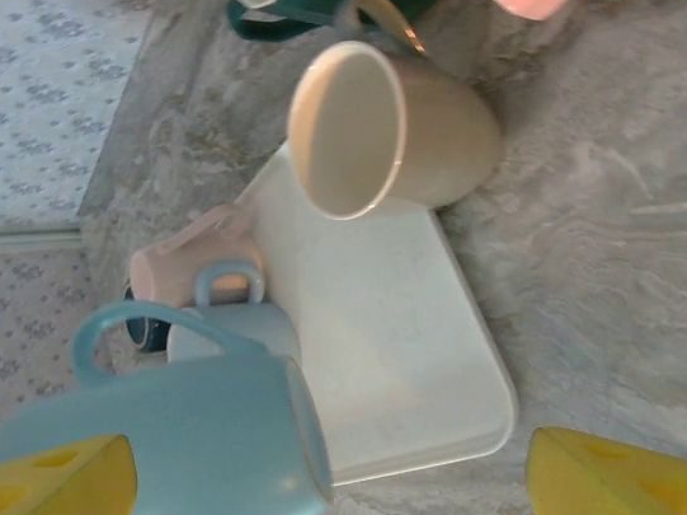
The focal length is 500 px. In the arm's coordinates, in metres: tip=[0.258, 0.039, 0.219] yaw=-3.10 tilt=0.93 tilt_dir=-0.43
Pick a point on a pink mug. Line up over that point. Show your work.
Pink mug: at (164, 270)
Going straight down, the gripper lands at: (675, 318)
Offset right in the picture ~ -0.345 m
Offset up in the picture ~ 0.014 m
Picture right, in the arm's axes = (cos(yaw), sin(yaw)) = (cos(-3.10), sin(-3.10)) = (-0.999, -0.042)
Picture up, in the arm's axes = (-sin(yaw), cos(yaw)) = (0.042, -0.999)
Move = offset right * picture right + offset up * picture up = -0.345 * (-0.999, -0.042) + 0.014 * (0.042, -0.999) = (0.345, 0.001) m
Goal = tip + move = (0.258, 0.039) + (0.345, 0.001) = (0.603, 0.040) m
Length of the move = sqrt(0.345**2 + 0.001**2) = 0.345 m
Lined up to begin with (within 0.02 m)? 0.345 >= 0.02, so no
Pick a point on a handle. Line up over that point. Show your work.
Handle: at (111, 314)
Going straight down, the gripper lands at: (675, 318)
Offset right in the picture ~ -0.158 m
Offset up in the picture ~ 0.009 m
Picture right, in the arm's axes = (cos(yaw), sin(yaw)) = (cos(-3.10), sin(-3.10)) = (-0.999, -0.042)
Picture up, in the arm's axes = (-sin(yaw), cos(yaw)) = (0.042, -0.999)
Move = offset right * picture right + offset up * picture up = -0.158 * (-0.999, -0.042) + 0.009 * (0.042, -0.999) = (0.158, -0.002) m
Goal = tip + move = (0.258, 0.039) + (0.158, -0.002) = (0.416, 0.037) m
Length of the move = sqrt(0.158**2 + (-0.002)**2) = 0.158 m
Lined up to begin with (within 0.02 m)? 0.158 >= 0.02, so no
